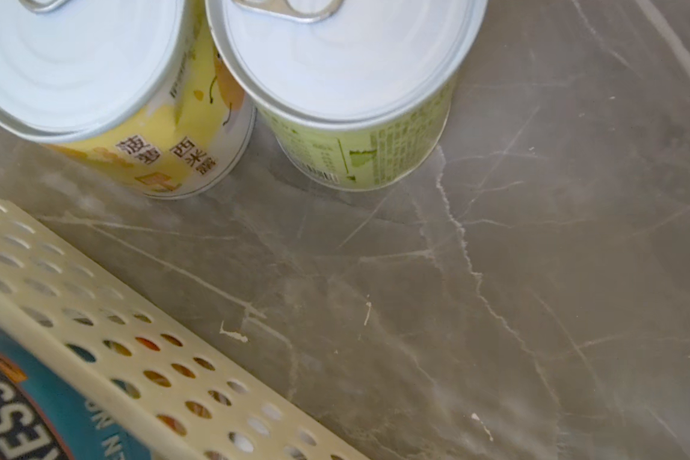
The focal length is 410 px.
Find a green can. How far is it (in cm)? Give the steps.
Position in the image: (343, 27)
Opposite edges: (222, 58), (464, 58)
Span in the image = 464 - 222 = 242 px
True span ≈ 6.4 cm
Depth = focal length × true span / span in the image = 410 × 6.4 / 242 = 10.8 cm
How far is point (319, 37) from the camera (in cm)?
10.9
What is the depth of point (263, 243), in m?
0.171
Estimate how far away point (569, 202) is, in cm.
16.0
